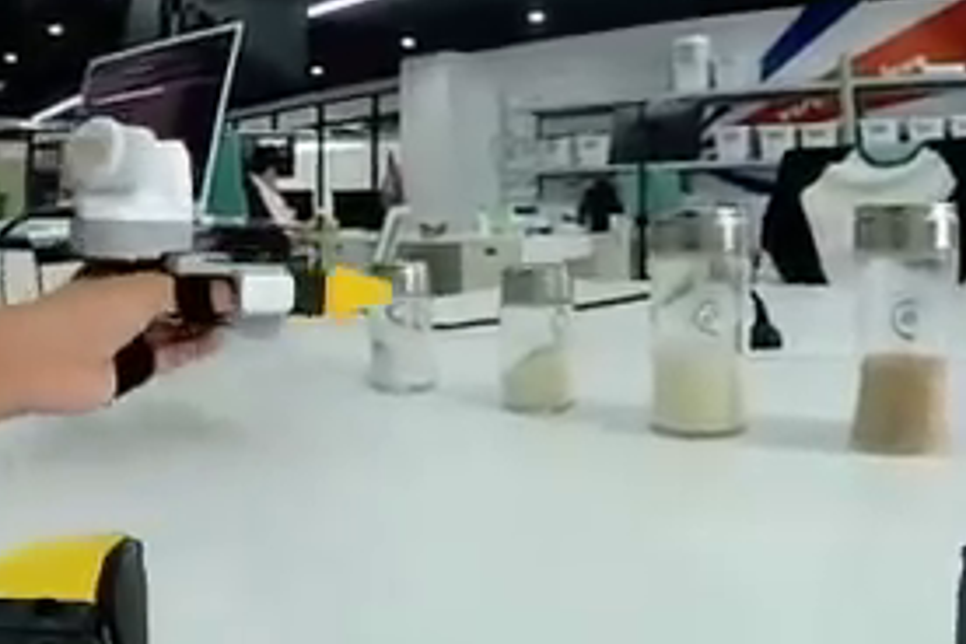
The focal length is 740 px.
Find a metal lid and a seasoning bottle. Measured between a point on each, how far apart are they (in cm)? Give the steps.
Metal lid: at (526, 288), depth: about 43.7 cm
Seasoning bottle: at (694, 253), depth: about 37.3 cm
Offset across the image: about 9.1 cm
Depth offset = 43.7 - 37.3 = 6.4 cm
Distance = sqrt(offset across the image^2 + depth offset^2) = sqrt(9.1^2 + 6.4^2) = 11.1 cm
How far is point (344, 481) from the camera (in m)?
0.32
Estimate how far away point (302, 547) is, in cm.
24.0
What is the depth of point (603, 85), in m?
5.74
